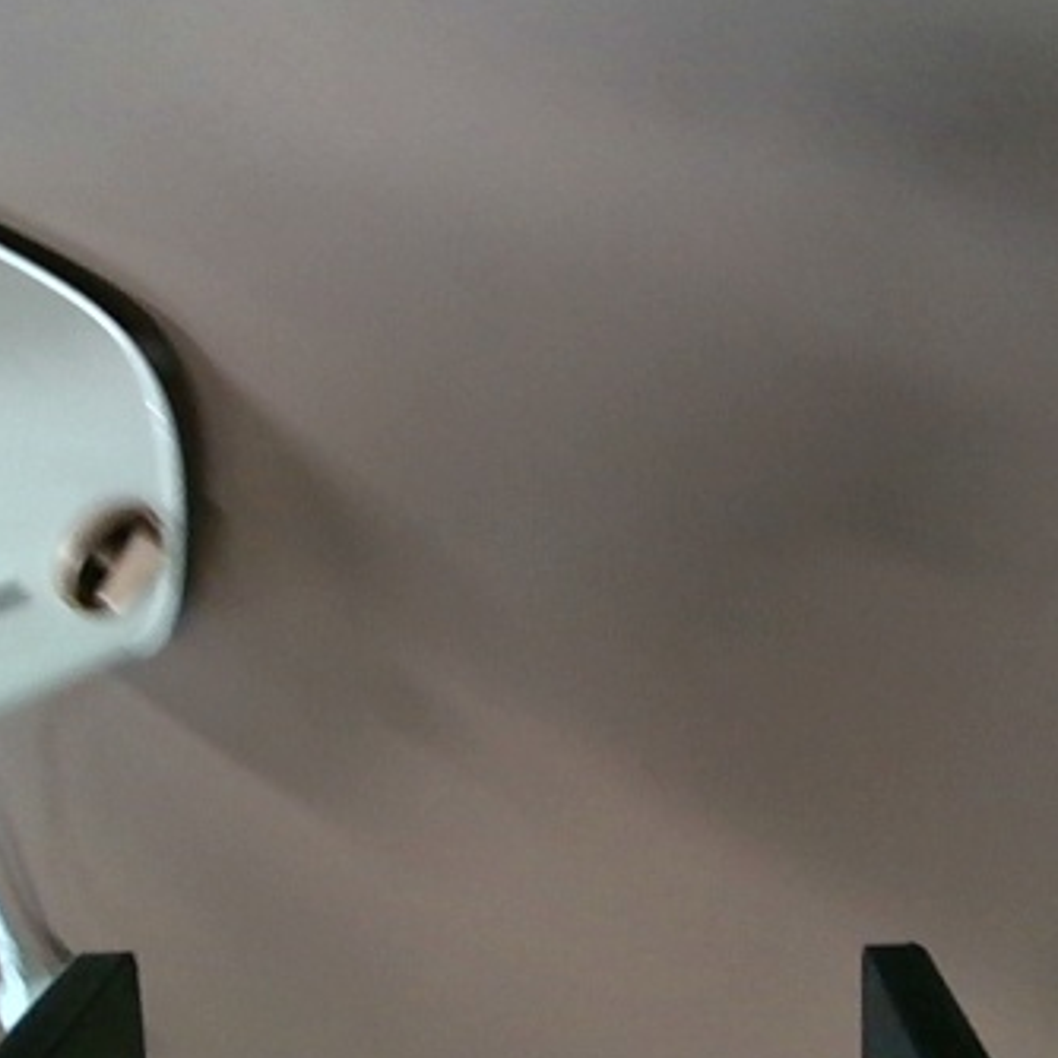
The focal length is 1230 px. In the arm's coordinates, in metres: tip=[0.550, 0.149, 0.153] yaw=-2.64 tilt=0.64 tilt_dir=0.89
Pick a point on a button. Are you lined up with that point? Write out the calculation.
Button: at (121, 562)
Where the gripper would land if lowered straight down: (944, 549)
Gap right in the picture ≈ -0.246 m
Gap up in the picture ≈ -0.039 m
Picture right, in the arm's axes = (cos(yaw), sin(yaw)) = (cos(-2.64), sin(-2.64)) = (-0.877, -0.481)
Picture up, in the arm's axes = (-sin(yaw), cos(yaw)) = (0.481, -0.877)
Move = gap right * picture right + gap up * picture up = -0.246 * (-0.877, -0.481) + (-0.039) * (0.481, -0.877) = (0.197, 0.153) m
Target = tip + move = (0.550, 0.149) + (0.197, 0.153) = (0.747, 0.302) m
Length of the move = sqrt(0.197^2 + 0.153^2) = 0.249 m
Lined up (within 0.02 m)? 0.249 >= 0.02, so no
